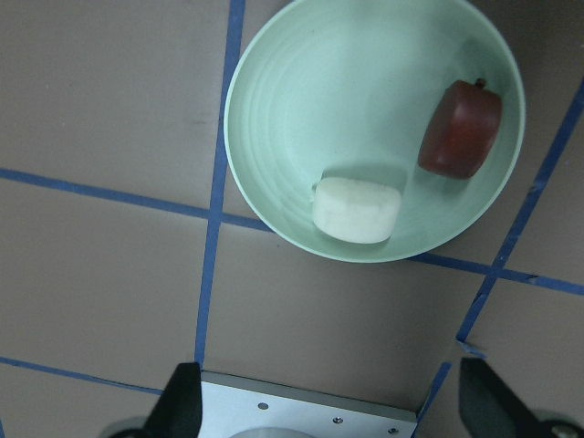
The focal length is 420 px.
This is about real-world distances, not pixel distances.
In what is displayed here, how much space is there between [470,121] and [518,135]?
4.1 cm

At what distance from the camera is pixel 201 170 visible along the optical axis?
0.332 meters

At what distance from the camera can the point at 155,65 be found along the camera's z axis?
0.974 feet

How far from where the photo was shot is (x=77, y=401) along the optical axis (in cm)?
48.0

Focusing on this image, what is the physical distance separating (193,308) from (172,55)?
0.226m

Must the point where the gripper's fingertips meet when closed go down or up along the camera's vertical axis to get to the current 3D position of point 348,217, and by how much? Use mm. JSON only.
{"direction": "up", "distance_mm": 60}

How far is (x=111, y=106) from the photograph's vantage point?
313mm

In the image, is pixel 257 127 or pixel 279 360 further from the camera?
pixel 279 360

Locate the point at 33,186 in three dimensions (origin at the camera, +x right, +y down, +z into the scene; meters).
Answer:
(-0.217, -0.028, 0.351)

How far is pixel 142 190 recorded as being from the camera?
1.131 feet

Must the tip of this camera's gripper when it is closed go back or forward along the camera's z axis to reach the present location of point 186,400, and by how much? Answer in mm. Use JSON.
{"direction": "back", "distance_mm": 34}

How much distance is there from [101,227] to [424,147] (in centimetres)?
27.2

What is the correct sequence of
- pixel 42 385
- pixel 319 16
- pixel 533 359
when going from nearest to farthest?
1. pixel 319 16
2. pixel 533 359
3. pixel 42 385

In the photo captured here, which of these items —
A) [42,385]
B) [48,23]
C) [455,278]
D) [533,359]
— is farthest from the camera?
[42,385]

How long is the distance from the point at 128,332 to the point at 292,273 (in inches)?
7.24

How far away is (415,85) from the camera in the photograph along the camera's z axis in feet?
0.940

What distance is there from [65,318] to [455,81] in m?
0.407

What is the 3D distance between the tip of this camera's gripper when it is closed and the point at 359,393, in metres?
0.308

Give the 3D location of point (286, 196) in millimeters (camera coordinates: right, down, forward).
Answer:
(-6, -19, 327)

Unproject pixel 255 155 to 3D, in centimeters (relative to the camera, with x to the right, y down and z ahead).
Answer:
(-2.8, -4.8, 31.1)

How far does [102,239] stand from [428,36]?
0.304 m

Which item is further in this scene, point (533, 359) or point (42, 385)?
point (42, 385)

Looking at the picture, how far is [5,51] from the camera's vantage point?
300 mm

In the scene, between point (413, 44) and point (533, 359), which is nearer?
point (413, 44)

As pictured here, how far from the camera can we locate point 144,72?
30.0cm

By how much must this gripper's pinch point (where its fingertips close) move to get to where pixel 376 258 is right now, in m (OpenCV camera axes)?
(0.050, -0.028, 0.163)

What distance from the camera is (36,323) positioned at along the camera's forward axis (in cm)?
42.6
